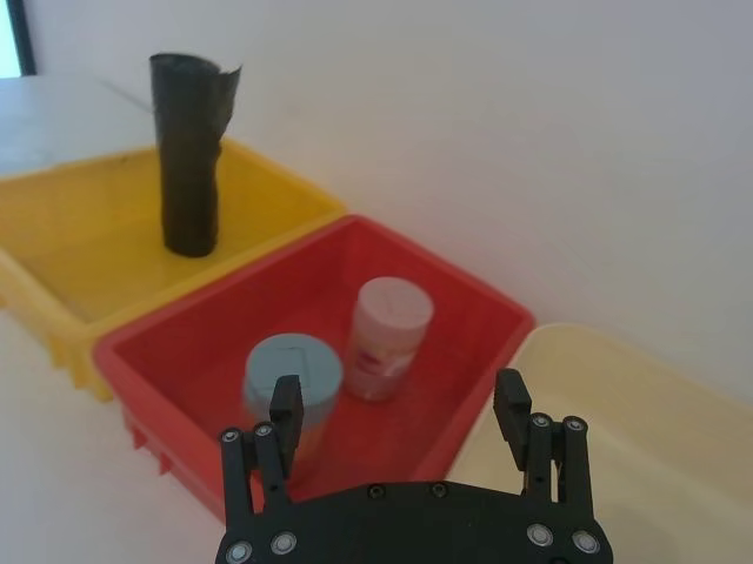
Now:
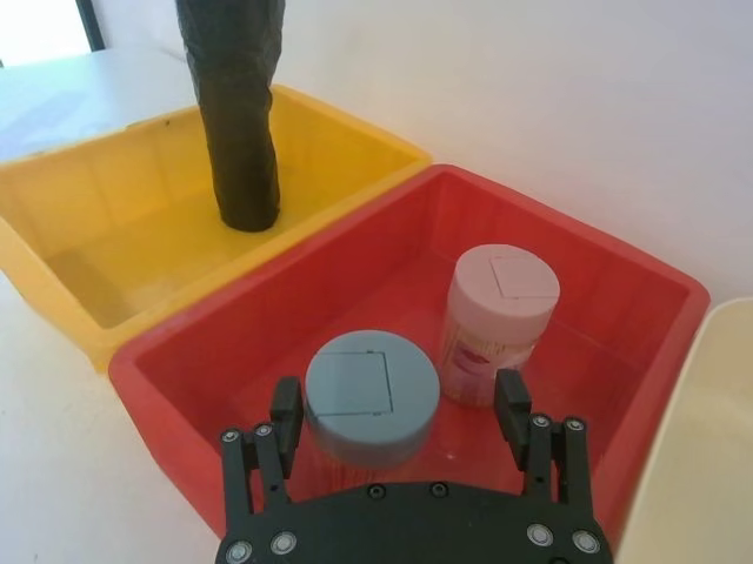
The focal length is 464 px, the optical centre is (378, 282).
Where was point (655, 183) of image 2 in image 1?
[507, 241]
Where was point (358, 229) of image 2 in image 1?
[287, 261]
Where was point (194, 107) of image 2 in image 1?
[147, 148]
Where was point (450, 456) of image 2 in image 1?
[345, 432]
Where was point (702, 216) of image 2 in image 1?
[537, 266]
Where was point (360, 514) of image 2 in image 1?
on the gripper
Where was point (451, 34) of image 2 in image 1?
[365, 115]
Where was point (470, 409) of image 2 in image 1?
[366, 401]
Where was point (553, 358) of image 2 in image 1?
[430, 366]
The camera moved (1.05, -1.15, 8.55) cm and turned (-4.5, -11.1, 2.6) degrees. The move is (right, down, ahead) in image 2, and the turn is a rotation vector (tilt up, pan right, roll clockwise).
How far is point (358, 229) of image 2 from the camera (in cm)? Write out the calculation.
In image 1: (287, 261)
Lens distortion: small
Without the rotation = (287, 261) rotated by (4.5, 11.1, -2.6) degrees = (376, 227)
Shift in x = 376 − 358 = 18 px
Pixels from centre = 376 − 378 = -2 px
Depth = (focal length × move right − pixels from centre × move ahead) ÷ shift = (464 × 1.05 − (-2) × 8.55) ÷ 18 = (487.2 − (-17.1)) ÷ 18 = 504.3 ÷ 18 = 28.0 cm
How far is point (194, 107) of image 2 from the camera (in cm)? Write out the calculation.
In image 1: (147, 148)
Lens distortion: small
Without the rotation = (147, 148) rotated by (4.5, 11.1, -2.6) degrees = (240, 127)
Shift in x = 240 − 194 = 46 px
Pixels from centre = 240 − 378 = -138 px
Depth = (focal length × move right − pixels from centre × move ahead) ÷ shift = (464 × 1.05 − (-138) × 8.55) ÷ 46 = (487.2 − (-1179.9)) ÷ 46 = 1667.1 ÷ 46 = 36.2 cm
